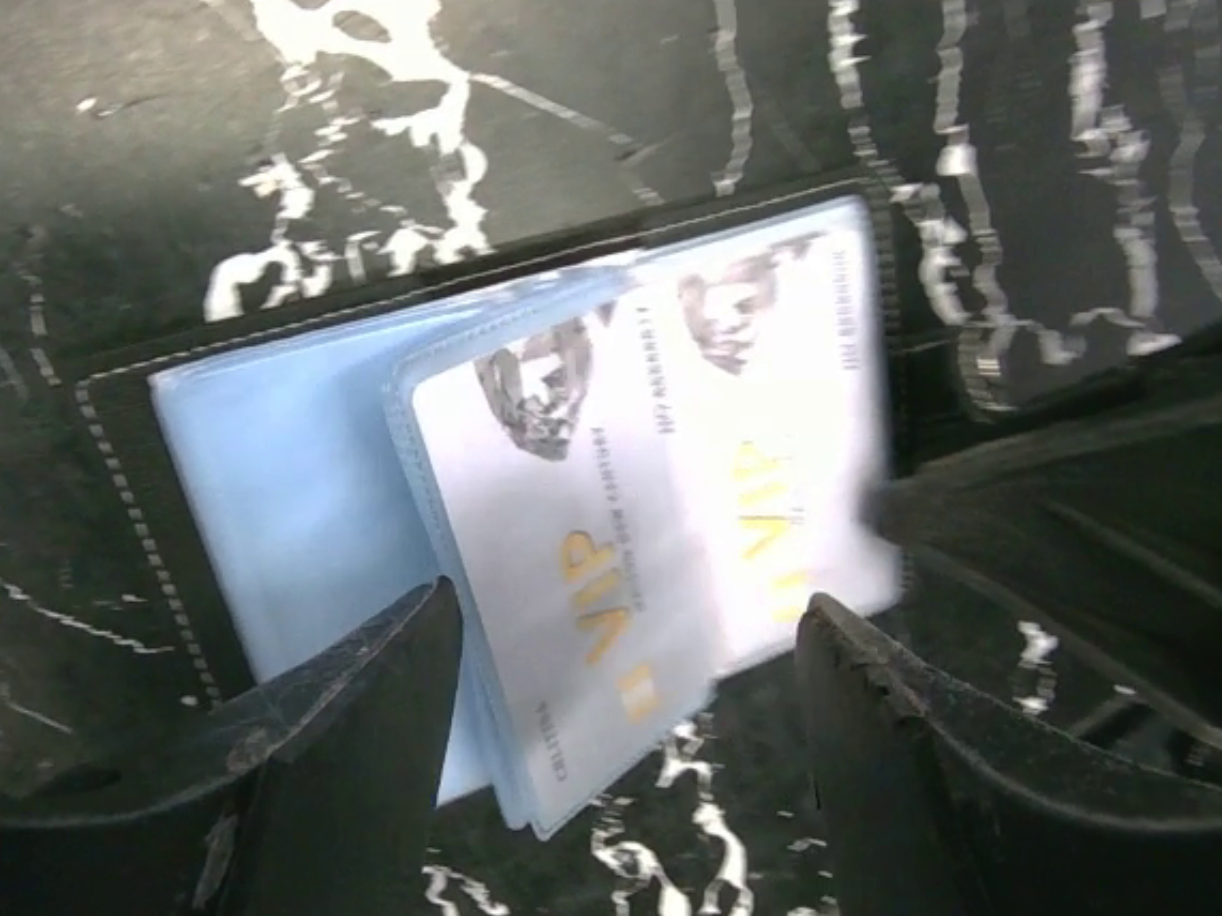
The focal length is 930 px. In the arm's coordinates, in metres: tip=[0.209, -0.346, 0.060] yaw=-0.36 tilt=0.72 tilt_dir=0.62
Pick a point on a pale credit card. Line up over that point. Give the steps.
Pale credit card: at (542, 420)
Going straight down, the gripper lands at: (569, 559)
Gap right in the image ≈ -0.004 m
Gap up in the image ≈ 0.025 m
Image right, in the arm's axes = (cos(yaw), sin(yaw)) = (cos(-0.36), sin(-0.36)) = (0.936, -0.352)
Image up, in the arm's axes = (-sin(yaw), cos(yaw)) = (0.352, 0.936)
Move = gap right × image right + gap up × image up = -0.004 × (0.936, -0.352) + 0.025 × (0.352, 0.936) = (0.005, 0.025) m
Target = tip + move = (0.209, -0.346) + (0.005, 0.025) = (0.214, -0.321) m
Distance to move = √(0.005² + 0.025²) = 0.025 m
Lined up before moving (within 0.02 m)? 0.025 ≥ 0.02, so no
